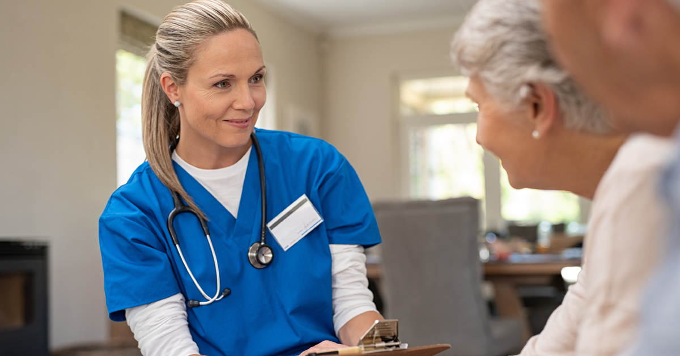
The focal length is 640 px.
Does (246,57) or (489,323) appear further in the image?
(489,323)

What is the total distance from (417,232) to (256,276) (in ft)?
4.52

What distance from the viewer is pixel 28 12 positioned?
353 centimetres

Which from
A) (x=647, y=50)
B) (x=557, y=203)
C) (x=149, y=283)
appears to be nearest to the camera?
(x=647, y=50)

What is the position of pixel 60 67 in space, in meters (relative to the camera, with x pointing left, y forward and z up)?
(1.64, 3.75, 0.65)

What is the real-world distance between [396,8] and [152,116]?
5258 millimetres

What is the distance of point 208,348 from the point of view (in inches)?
50.4

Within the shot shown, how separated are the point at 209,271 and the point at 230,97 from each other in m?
0.36

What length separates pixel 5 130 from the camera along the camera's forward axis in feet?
11.1

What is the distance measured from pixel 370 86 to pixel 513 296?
4124 millimetres

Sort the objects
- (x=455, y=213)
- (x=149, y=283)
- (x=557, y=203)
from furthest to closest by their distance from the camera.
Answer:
(x=557, y=203) > (x=455, y=213) > (x=149, y=283)

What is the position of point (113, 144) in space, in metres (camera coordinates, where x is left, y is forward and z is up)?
(1.46, 4.12, 0.21)

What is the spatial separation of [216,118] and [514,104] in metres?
0.74

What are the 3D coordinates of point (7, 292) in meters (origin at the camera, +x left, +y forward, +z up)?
(1.54, 2.95, -0.53)

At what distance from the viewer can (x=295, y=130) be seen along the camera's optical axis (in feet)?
21.5

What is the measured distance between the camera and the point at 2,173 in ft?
11.0

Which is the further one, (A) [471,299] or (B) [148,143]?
(A) [471,299]

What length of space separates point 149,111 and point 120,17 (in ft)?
10.6

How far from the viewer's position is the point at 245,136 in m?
1.32

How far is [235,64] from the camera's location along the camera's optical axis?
1.30 meters

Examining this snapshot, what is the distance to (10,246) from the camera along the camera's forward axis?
2.90 meters

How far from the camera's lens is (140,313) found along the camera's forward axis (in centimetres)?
122
